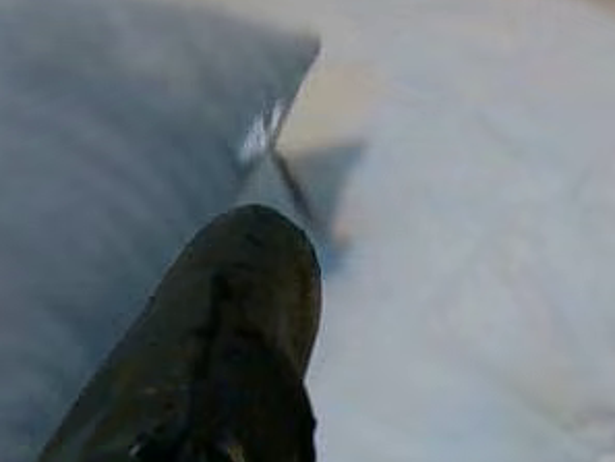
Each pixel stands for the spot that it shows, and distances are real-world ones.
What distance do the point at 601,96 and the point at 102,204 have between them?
0.950 feet

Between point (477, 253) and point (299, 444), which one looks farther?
point (477, 253)

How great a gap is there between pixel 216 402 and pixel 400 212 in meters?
0.358

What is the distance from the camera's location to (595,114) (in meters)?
0.445

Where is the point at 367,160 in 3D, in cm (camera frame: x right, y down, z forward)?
(3.4, -3.9, 47.0)

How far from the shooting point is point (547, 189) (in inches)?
15.95

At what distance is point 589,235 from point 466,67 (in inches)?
7.56

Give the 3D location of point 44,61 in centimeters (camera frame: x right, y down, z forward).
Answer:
(-9.5, -6.3, 32.2)

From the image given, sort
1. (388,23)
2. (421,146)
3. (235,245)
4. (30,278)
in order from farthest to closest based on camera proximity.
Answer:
(388,23) → (421,146) → (30,278) → (235,245)

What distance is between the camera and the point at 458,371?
13.25 inches

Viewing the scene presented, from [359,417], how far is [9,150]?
0.159 metres

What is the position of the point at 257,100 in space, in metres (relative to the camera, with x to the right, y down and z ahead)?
(-0.021, -0.057, 0.372)

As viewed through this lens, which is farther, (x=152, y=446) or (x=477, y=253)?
(x=477, y=253)

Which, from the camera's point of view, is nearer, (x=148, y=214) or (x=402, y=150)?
(x=148, y=214)

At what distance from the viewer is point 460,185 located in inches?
16.79

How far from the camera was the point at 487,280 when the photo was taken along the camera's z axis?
36.7cm

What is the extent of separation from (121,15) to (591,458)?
0.824ft

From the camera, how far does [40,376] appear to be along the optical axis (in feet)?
0.901

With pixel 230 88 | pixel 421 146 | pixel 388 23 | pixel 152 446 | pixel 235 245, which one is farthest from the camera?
pixel 388 23

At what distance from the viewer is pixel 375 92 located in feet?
1.744

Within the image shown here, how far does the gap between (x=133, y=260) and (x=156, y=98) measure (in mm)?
67

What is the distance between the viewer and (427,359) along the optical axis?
34.4 centimetres

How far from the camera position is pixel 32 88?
31.4cm
